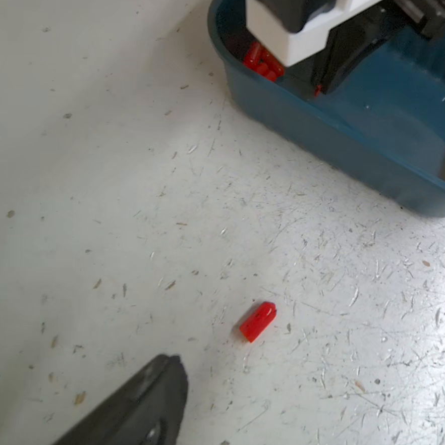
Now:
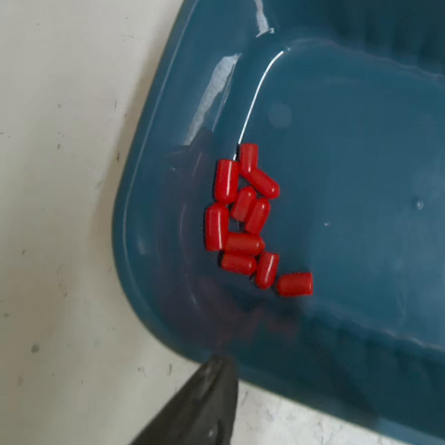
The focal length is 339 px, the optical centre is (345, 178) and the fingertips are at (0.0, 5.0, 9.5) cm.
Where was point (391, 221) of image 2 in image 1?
[350, 109]
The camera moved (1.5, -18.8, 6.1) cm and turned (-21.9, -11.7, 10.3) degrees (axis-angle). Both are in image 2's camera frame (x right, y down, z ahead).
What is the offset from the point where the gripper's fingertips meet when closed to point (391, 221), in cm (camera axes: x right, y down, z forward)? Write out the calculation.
Match in image 1: (350, 109)
Lens distortion: small
With the camera's turn undone = (350, 109) rotated by (21.9, 11.7, -10.3) degrees = (400, -56)
Parallax in y = -56 - 221 = -277 px
Pixels from centre = -56 - 178 = -234 px
Depth = (focal length · move down - pixels from centre · move ahead) / parallax = (339 · (-18.8) - (-234) · 6.1) / (-277) = (-6373.2 - (-1427.4)) / (-277) = -4945.8 / (-277) = 17.9 cm
Right of the camera ≈ 2.4 cm
Down from the camera ≈ 2.1 cm
From the fingertips = (right, down, depth) - fingertips = (2.4, 2.1, 17.9) - (0.0, 5.0, 9.5) = (2.4, -2.9, 8.4) cm
Between the fingers? no
